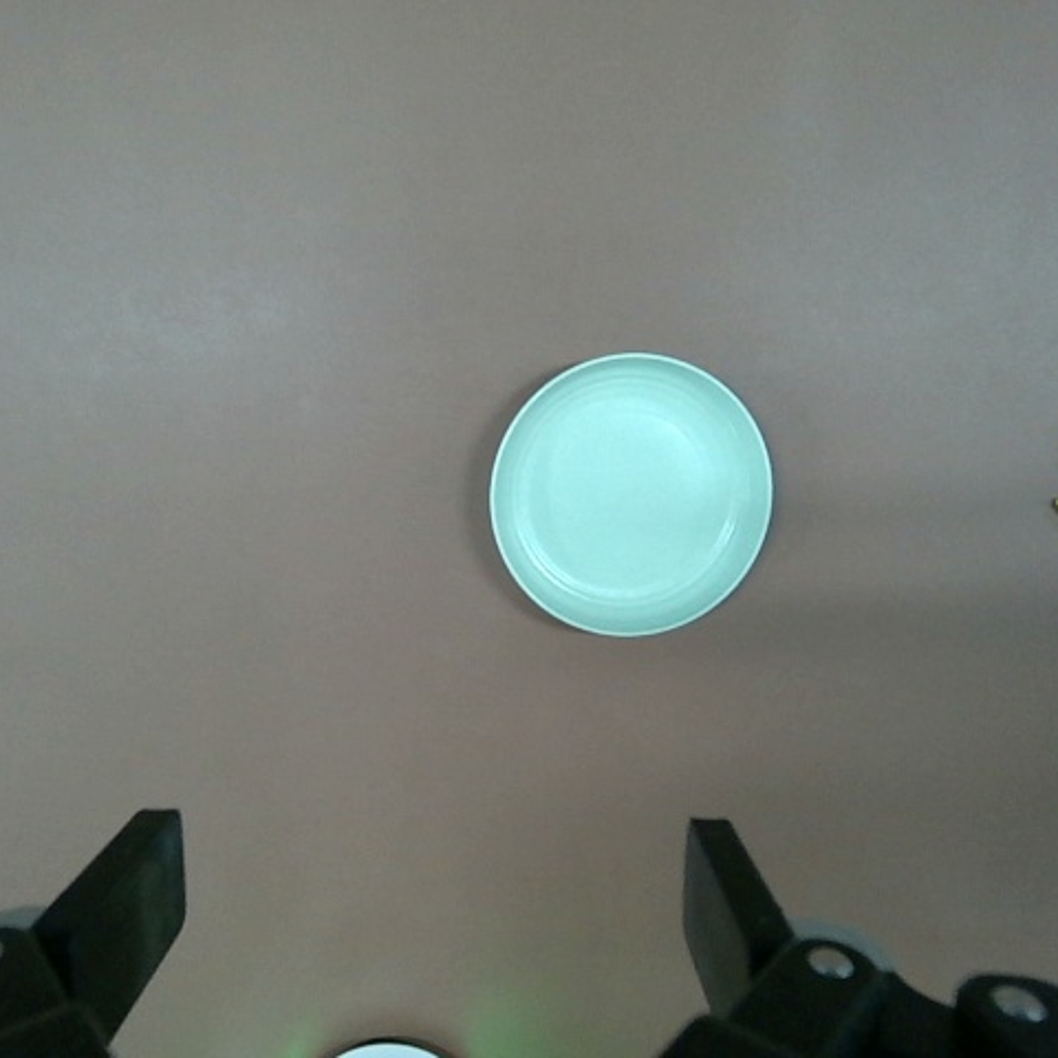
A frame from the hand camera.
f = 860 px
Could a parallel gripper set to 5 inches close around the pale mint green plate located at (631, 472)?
No.
